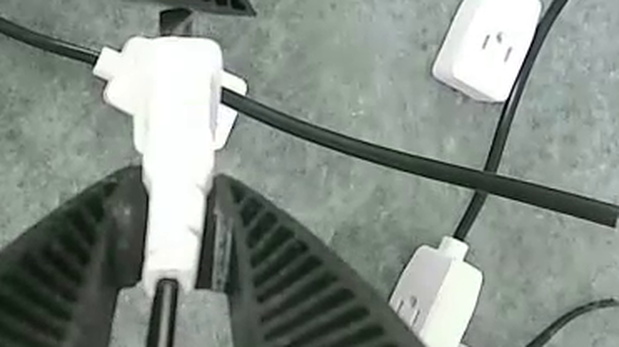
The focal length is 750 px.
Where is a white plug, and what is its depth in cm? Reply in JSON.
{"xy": [494, 25], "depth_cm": 32.3}
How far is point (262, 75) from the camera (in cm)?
31.3
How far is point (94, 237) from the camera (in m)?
0.112
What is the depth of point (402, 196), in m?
0.331
